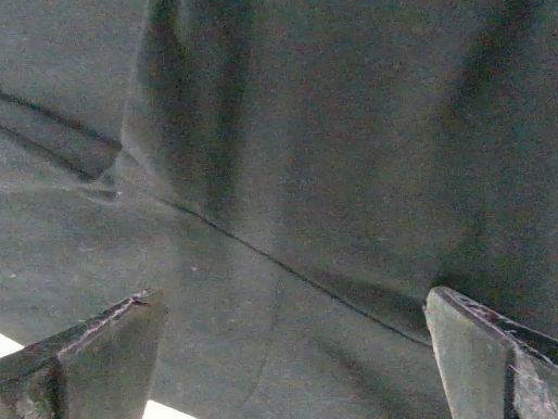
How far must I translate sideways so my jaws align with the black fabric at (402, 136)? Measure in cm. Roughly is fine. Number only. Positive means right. +3
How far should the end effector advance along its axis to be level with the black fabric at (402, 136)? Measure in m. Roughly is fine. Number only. 0.03
